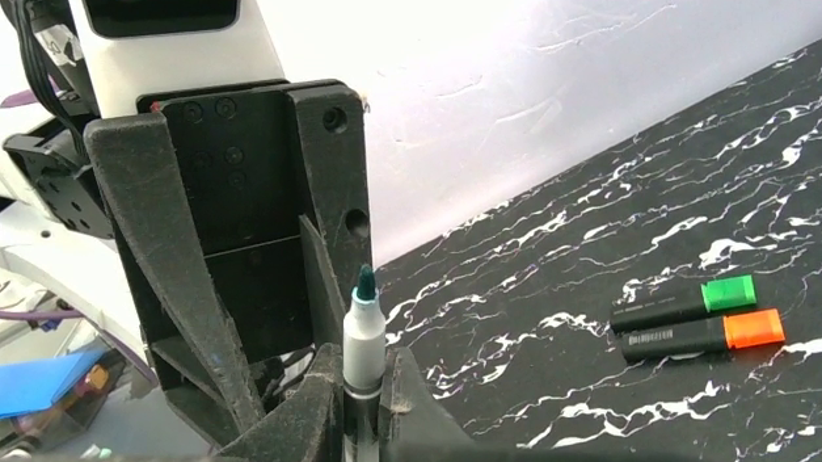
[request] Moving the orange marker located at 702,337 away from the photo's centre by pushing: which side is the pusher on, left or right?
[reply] Left.
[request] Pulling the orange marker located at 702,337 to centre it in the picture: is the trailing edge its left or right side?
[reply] Right.
